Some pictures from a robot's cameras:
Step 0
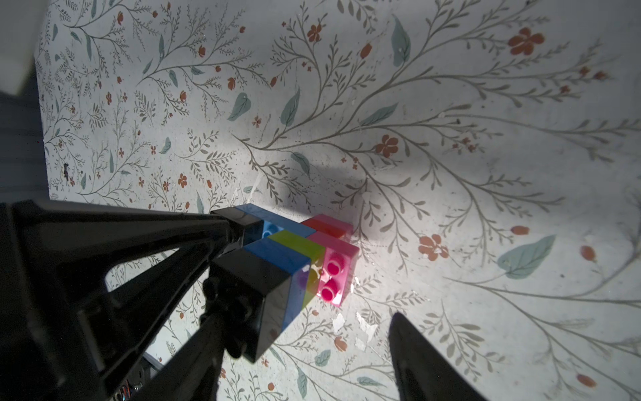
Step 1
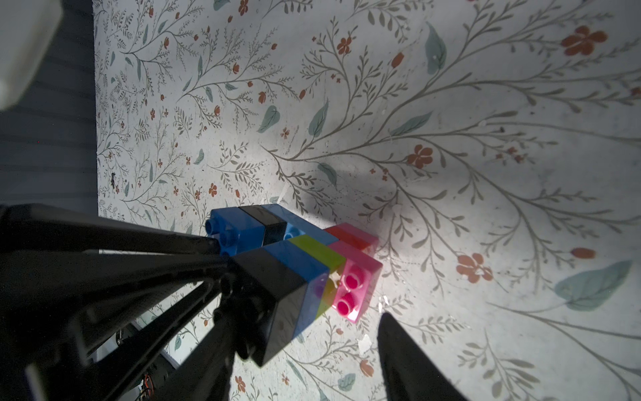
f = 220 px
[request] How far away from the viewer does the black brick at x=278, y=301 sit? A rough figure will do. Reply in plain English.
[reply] It's 83mm away.
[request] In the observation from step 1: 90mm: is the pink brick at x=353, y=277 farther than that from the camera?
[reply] Yes
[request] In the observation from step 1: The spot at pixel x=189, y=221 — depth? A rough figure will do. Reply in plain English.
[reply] 323mm.
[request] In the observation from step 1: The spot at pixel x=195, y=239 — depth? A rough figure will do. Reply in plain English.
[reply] It's 124mm away.
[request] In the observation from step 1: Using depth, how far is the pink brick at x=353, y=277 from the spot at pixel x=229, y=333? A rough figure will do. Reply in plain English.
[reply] Close to 66mm.
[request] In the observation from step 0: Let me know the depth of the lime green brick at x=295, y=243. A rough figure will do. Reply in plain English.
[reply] 129mm or so.
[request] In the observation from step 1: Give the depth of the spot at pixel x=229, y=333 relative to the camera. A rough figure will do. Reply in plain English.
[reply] Somewhere near 84mm.
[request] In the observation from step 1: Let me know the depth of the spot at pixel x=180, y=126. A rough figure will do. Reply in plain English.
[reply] That's 326mm.
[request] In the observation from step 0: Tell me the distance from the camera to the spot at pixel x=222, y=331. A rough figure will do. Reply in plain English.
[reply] Roughly 91mm from the viewpoint.
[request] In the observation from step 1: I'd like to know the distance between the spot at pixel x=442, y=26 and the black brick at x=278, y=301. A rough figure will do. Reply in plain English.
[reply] About 186mm.
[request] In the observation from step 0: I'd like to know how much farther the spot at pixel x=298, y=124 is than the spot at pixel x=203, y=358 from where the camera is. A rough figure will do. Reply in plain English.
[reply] Around 125mm, I think.
